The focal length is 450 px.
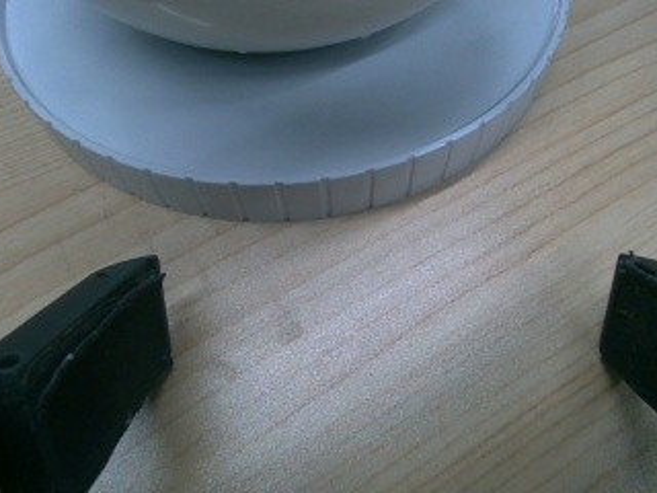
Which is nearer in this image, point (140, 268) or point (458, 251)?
point (140, 268)

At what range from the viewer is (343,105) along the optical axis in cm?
11.3

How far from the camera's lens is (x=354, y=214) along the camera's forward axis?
117 millimetres

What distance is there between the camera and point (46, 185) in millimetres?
123

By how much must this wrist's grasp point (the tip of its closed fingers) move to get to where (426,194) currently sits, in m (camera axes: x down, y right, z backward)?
(-0.022, 0.014, -0.006)

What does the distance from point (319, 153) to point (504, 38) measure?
0.208 ft

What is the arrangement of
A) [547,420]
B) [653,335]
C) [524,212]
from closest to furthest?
1. [653,335]
2. [547,420]
3. [524,212]

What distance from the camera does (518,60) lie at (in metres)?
0.12

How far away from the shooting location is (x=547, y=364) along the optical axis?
0.10 metres

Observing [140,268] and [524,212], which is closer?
[140,268]

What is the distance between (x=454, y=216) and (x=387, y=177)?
0.02 meters

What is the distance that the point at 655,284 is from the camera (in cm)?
7.3

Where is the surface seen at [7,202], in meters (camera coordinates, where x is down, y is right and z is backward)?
(-0.012, -0.087, -0.121)

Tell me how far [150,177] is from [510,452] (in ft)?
0.34

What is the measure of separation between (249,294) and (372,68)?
0.07 metres

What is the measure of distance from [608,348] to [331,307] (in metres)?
0.06

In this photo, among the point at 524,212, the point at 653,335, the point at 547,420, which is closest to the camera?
the point at 653,335

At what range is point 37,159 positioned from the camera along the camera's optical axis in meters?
0.13

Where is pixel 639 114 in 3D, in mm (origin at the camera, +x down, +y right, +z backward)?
(-39, 91, -128)

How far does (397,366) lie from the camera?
10.1cm

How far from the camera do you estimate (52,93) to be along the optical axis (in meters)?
0.12

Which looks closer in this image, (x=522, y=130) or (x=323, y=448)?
(x=323, y=448)

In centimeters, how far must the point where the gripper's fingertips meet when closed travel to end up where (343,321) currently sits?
1.5

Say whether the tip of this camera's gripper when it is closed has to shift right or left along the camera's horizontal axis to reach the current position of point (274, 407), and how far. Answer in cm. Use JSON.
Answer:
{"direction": "left", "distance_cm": 2.4}

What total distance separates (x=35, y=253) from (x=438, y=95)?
0.11 m

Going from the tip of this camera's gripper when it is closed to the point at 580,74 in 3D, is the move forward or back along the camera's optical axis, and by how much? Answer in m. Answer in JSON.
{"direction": "forward", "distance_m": 0.021}

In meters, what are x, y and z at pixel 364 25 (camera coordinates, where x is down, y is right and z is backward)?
(-0.052, 0.008, -0.104)
